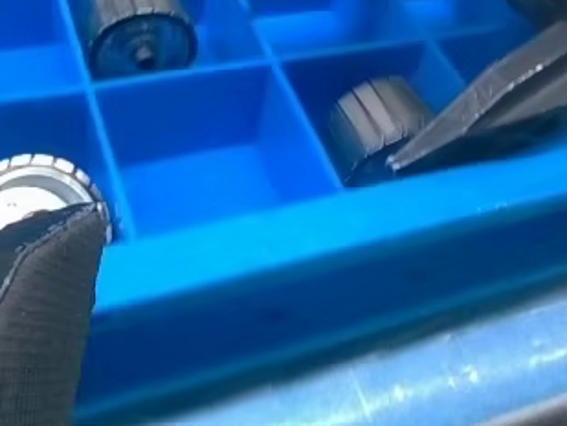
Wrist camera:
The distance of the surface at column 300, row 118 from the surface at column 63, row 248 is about 122 mm.
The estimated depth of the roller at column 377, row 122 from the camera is 213 mm.
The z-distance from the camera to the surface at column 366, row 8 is 256 mm.
